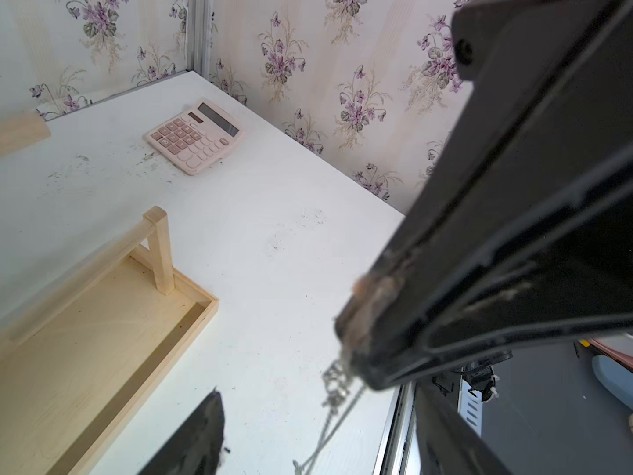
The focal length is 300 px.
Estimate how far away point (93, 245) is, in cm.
40.9
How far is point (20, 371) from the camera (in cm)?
30.9
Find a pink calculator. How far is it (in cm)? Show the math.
Pixel: (197, 137)
Opposite edges: (166, 157), (229, 115)
Size in the image = √((229 − 166)² + (157 − 115)²) = 76 px
Real size ≈ 14.9 cm
Distance from the camera = focal length × real size / size in the image = 300 × 14.9 / 76 = 58.8 cm
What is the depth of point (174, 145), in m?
0.55
